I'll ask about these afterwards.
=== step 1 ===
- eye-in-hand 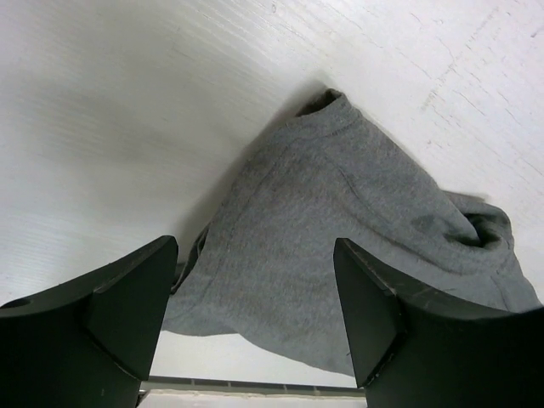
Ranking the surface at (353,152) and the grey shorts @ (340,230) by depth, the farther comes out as the grey shorts @ (340,230).
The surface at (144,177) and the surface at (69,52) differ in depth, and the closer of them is the surface at (69,52).
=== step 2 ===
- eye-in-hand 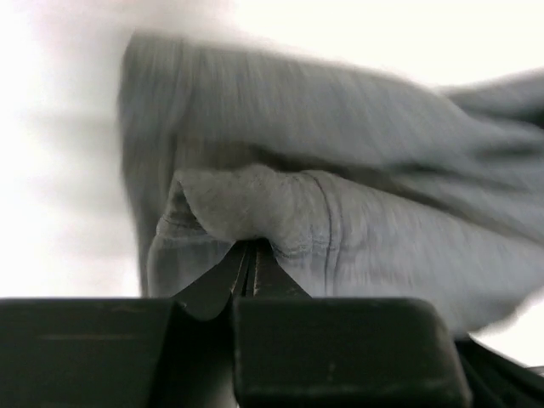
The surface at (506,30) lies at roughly 12.2 cm from the camera.
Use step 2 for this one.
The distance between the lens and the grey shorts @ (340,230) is 14.8 cm.
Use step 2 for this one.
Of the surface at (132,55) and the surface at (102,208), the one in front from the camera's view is the surface at (132,55).
